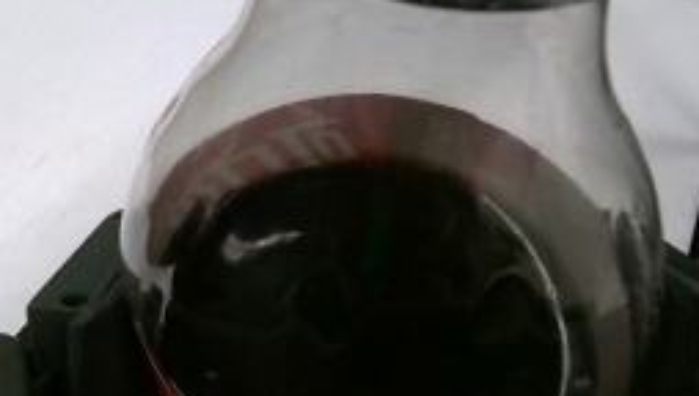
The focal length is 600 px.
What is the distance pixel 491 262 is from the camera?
65 mm

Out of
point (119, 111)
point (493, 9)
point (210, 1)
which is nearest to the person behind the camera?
point (493, 9)

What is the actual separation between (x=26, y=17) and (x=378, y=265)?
1.176 ft

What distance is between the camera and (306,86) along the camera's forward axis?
63mm

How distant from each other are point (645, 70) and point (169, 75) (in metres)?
0.260

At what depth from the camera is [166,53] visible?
12.97 inches

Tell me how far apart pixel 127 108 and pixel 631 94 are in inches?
10.30

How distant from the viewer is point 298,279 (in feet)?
0.216

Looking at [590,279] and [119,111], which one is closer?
[590,279]

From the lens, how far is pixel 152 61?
324 mm

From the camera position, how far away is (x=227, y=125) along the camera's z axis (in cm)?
6.8

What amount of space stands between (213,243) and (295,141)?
16 mm

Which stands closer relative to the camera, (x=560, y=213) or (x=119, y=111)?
(x=560, y=213)

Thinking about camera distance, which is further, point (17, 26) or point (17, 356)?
point (17, 26)

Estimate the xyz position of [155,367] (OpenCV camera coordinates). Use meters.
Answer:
(-0.026, 0.023, 0.077)

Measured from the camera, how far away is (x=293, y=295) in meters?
0.066

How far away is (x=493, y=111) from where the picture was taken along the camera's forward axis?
0.062m

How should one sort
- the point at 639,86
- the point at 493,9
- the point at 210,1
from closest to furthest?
1. the point at 493,9
2. the point at 639,86
3. the point at 210,1

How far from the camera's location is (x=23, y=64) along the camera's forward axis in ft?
1.035

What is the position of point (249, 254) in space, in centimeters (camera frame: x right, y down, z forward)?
(-1.1, 0.6, 6.7)

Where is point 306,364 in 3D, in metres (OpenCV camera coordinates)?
(-0.005, 0.019, 0.067)
